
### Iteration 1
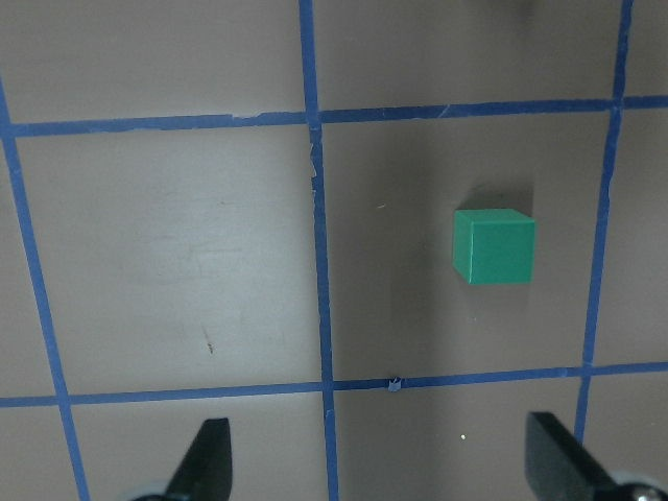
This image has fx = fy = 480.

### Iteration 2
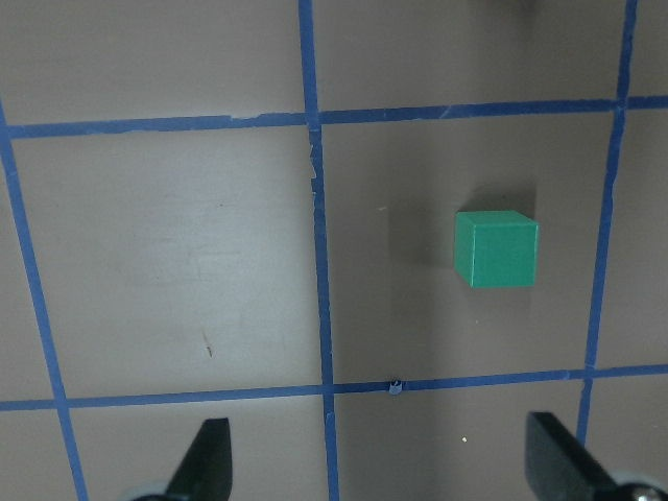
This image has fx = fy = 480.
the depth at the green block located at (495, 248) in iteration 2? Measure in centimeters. about 36.7 cm
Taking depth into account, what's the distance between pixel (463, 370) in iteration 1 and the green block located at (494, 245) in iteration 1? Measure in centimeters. about 13.8 cm
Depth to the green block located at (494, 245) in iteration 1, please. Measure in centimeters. about 37.1 cm
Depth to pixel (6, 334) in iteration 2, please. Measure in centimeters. about 41.9 cm
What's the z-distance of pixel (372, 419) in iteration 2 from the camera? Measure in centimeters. about 45.5 cm
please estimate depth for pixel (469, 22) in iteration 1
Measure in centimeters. about 36.6 cm
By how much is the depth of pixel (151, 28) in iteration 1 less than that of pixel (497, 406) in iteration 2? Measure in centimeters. 9.4 cm
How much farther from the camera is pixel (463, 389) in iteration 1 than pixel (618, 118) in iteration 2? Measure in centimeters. 7.0 cm
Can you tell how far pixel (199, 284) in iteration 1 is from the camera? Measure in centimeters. about 41.7 cm
